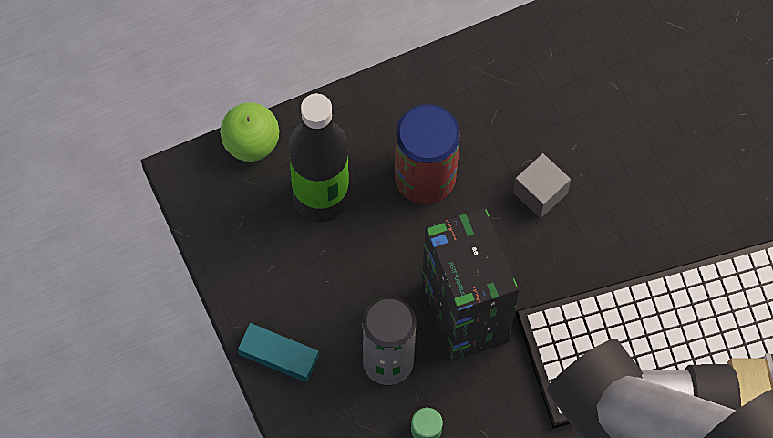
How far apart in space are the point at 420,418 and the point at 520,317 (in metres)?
0.156

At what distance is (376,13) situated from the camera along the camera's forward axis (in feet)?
10.324

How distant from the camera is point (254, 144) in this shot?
2.364m

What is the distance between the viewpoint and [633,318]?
2.330 meters

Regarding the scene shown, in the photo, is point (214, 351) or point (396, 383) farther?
point (214, 351)

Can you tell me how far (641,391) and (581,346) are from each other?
35.4 cm

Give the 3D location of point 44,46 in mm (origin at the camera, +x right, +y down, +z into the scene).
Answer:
(-479, -242, 3124)

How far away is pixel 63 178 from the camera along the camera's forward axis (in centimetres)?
305.1

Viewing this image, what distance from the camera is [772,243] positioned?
2365 mm

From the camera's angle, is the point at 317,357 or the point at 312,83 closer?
the point at 317,357

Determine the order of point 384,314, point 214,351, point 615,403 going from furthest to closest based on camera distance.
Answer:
point 214,351 > point 384,314 > point 615,403

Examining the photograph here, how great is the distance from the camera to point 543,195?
2353 millimetres

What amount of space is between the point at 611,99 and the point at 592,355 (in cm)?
49.9

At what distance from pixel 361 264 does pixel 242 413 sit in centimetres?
62.2

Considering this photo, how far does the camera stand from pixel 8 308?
9.782 ft

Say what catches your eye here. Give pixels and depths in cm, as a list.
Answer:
- cylinder [427,423]: 227.4 cm
- cube [541,185]: 235.7 cm

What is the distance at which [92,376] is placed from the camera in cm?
294.8

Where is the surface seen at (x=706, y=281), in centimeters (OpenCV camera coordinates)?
(33.7, 6.6, 234.9)
